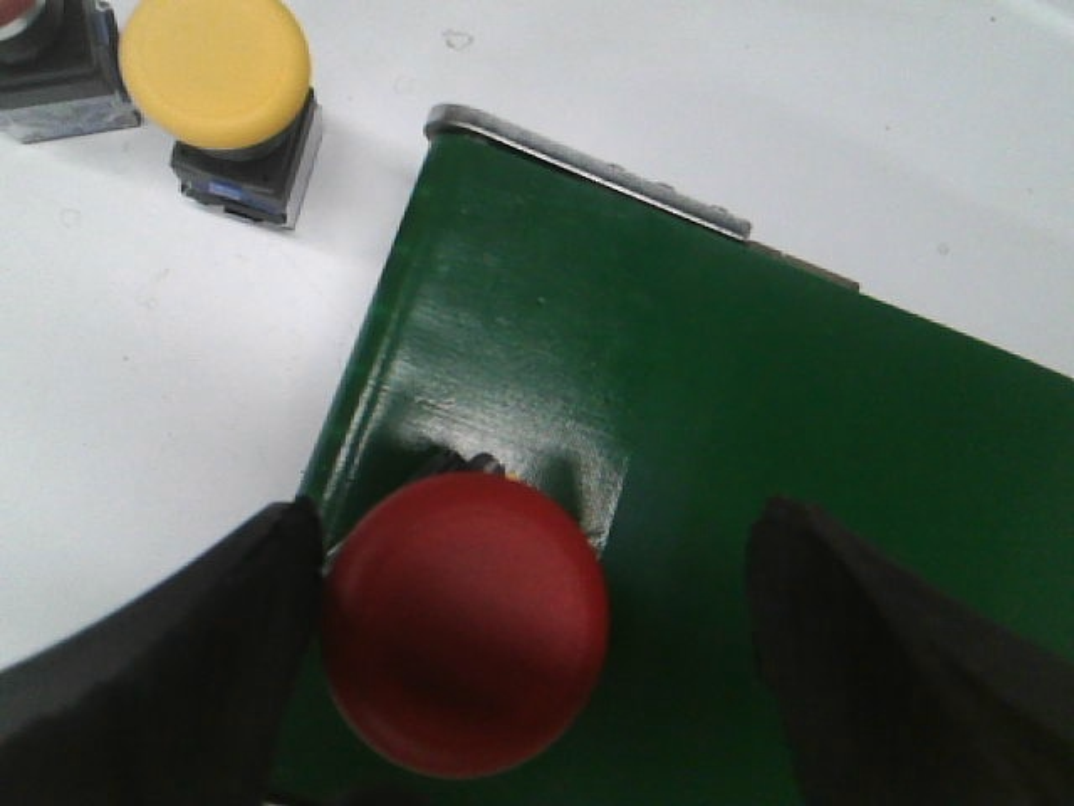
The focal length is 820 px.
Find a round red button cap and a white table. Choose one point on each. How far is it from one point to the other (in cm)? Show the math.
Round red button cap: pixel (465, 622), depth: about 11.4 cm
White table: pixel (153, 388), depth: about 23.8 cm
Difference across the image: about 10.5 cm
Depth difference = 23.8 - 11.4 = 12.4 cm
Total distance = sqrt(difference across the image^2 + depth difference^2) = sqrt(10.5^2 + 12.4^2) = 16.2 cm
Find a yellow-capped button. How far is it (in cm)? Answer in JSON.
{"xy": [229, 94], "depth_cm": 17.6}
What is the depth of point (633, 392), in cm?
19.3
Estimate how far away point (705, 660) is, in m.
0.191
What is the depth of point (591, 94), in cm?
27.1
